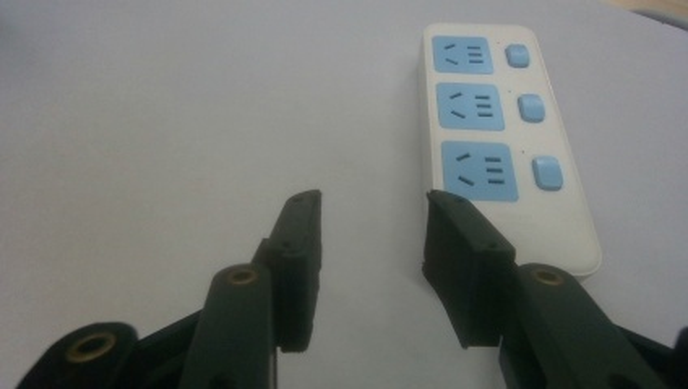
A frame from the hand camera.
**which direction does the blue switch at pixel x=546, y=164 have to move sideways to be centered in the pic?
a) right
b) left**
b)

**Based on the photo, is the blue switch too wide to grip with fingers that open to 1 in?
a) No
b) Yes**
a)

